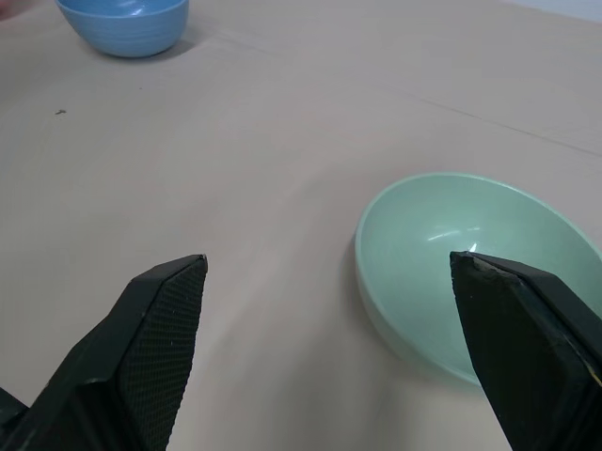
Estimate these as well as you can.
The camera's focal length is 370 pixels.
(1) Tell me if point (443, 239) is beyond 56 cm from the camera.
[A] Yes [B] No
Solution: B
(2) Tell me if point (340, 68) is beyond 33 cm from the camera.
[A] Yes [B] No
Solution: A
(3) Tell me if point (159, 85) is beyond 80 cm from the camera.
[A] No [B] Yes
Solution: A
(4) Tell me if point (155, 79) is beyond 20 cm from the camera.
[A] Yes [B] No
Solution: A
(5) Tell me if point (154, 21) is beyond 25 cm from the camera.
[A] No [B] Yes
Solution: B
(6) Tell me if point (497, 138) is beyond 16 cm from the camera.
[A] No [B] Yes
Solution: B
